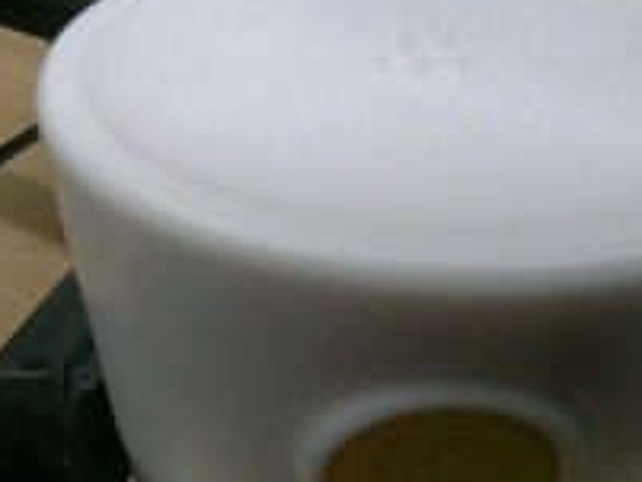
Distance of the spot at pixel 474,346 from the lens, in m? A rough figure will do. Approximately 0.05 m
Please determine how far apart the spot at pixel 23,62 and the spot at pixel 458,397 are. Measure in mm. Approximately 575 mm
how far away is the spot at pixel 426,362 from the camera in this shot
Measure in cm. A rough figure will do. Approximately 5 cm
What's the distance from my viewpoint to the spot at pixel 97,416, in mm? Approximately 73 mm
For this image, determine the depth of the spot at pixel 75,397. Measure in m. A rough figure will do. Approximately 0.07 m
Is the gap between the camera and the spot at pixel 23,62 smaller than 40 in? Yes
